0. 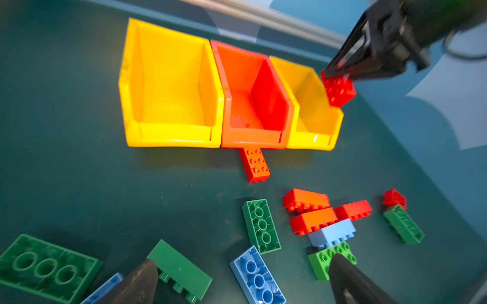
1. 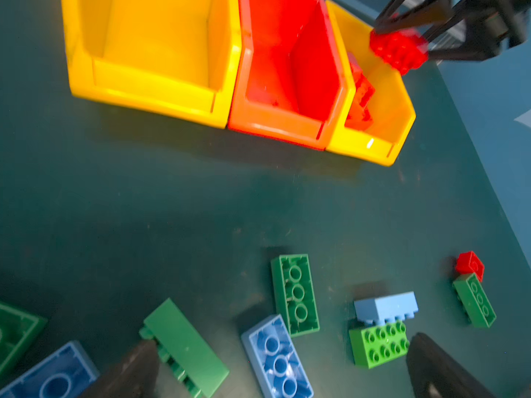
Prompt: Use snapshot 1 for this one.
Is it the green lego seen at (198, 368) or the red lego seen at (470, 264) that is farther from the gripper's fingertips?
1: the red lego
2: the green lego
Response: 1

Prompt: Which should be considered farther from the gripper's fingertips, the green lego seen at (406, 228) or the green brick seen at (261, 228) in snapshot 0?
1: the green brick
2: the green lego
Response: 2

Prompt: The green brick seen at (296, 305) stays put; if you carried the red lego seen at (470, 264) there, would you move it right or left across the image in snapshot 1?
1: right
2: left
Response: 2

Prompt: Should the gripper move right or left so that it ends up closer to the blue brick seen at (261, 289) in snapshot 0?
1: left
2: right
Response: 2

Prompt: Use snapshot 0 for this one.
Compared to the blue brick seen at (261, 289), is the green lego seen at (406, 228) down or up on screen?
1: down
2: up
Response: 2

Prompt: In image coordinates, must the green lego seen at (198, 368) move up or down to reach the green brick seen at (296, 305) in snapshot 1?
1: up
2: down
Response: 1

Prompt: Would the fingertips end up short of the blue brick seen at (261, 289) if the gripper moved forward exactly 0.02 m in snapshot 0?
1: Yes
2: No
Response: 1

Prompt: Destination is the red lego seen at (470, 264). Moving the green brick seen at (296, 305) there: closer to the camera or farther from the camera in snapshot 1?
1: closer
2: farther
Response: 2

